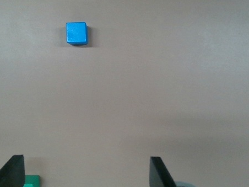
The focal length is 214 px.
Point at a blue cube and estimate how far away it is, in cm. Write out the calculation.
Pixel: (75, 33)
Edge pixels: (77, 22), (77, 45)
Apparent span = 45 - 22 = 23 px
Physical span ≈ 5.6 cm
Depth = focal length · physical span / apparent span = 214 · 5.6 / 23 = 52.1 cm
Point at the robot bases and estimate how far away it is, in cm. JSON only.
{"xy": [0, 185], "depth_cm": 11.4}
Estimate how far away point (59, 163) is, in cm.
60.1
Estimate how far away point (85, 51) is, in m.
0.573
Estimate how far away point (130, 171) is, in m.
0.598
